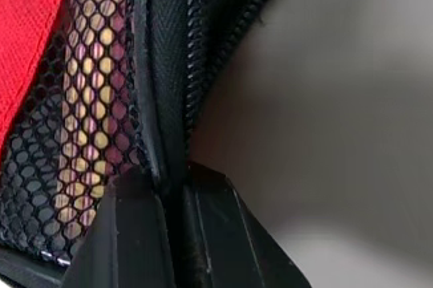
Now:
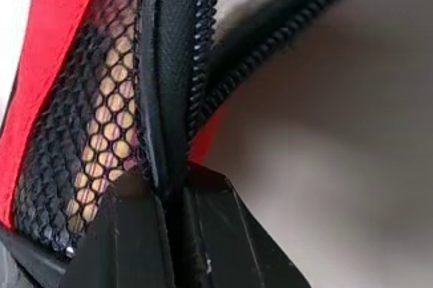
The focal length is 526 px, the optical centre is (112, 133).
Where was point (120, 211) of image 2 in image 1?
on the gripper
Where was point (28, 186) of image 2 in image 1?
moved
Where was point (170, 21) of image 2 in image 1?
moved
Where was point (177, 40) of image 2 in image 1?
moved
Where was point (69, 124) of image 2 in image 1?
moved
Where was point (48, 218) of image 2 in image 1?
moved
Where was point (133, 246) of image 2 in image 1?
on the gripper
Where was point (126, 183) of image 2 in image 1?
on the gripper
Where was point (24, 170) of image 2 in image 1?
moved
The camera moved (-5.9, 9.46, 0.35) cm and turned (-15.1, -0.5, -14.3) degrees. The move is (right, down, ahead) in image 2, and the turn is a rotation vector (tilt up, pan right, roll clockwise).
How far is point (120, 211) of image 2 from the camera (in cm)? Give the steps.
Match in image 1: it moves with the camera, so can't triangulate
Estimated depth ~ 7.5 cm
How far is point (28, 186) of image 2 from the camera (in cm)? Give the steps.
Match in image 1: it moved, so can't triangulate
Estimated depth ~ 12.9 cm
